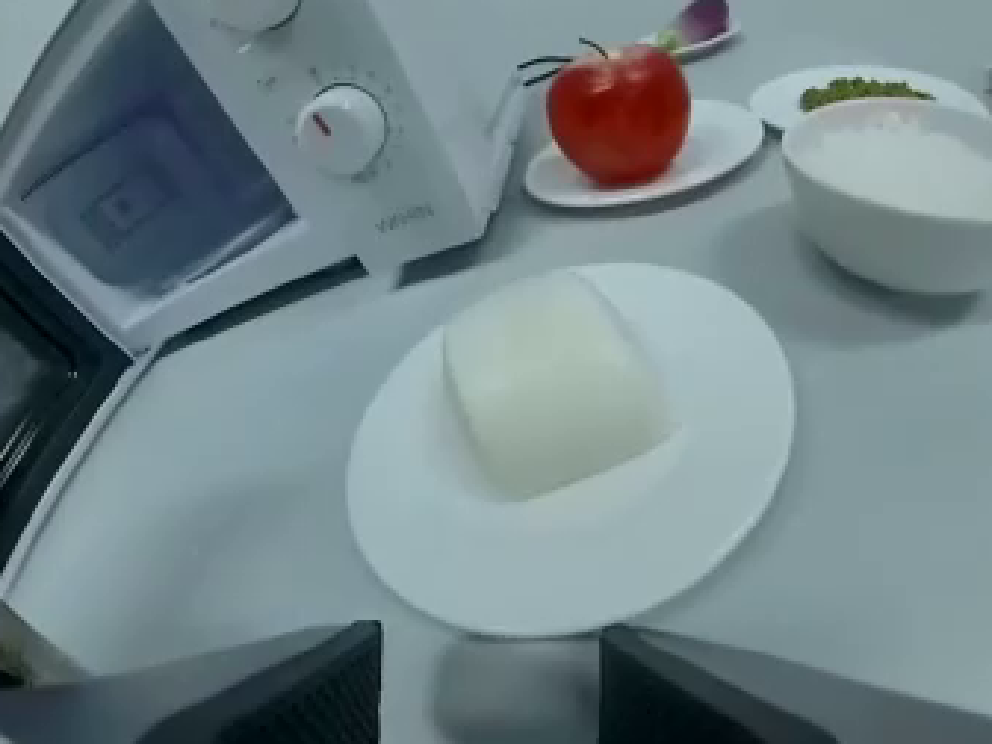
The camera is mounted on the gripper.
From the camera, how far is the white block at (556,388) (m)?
It's about 0.124 m away.
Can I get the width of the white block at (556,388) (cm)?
I'd estimate 5.5 cm.
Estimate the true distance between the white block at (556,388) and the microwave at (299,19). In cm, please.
Close to 19.4 cm.
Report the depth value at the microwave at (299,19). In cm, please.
Around 14.6 cm.
